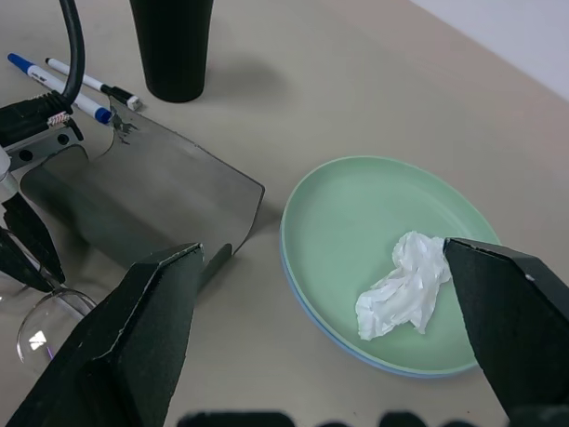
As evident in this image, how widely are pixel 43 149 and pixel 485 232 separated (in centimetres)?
36.0

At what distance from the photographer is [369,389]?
0.804 feet

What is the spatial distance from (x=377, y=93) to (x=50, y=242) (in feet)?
1.259

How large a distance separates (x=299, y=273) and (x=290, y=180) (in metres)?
0.103

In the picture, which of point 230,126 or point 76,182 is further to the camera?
point 230,126

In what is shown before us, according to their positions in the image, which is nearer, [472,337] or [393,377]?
[472,337]

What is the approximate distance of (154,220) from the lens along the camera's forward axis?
282 millimetres

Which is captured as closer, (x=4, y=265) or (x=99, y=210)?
(x=4, y=265)

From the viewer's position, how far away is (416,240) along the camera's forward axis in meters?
0.306

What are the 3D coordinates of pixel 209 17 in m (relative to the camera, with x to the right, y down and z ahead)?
(-0.067, -0.177, 0.327)

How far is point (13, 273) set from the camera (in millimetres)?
210

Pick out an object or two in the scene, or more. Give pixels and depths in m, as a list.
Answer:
- crumpled white tissue [403,289]: 0.278 m

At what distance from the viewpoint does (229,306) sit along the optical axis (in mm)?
257

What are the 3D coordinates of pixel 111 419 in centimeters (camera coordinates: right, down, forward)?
(-2.9, 3.5, 6.0)

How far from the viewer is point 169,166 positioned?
12.21 inches

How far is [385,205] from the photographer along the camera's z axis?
33.8 centimetres

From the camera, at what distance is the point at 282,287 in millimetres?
275

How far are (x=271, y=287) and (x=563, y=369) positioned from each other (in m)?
0.221
